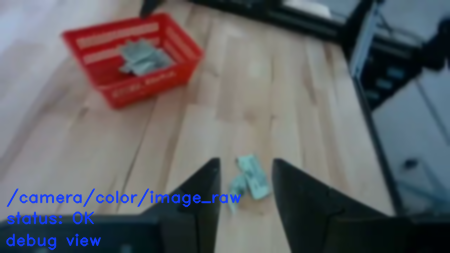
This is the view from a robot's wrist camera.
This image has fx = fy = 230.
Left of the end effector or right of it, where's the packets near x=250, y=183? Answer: right
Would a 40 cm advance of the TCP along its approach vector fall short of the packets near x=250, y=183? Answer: Nope
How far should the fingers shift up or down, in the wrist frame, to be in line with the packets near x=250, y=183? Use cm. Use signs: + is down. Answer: +10.8
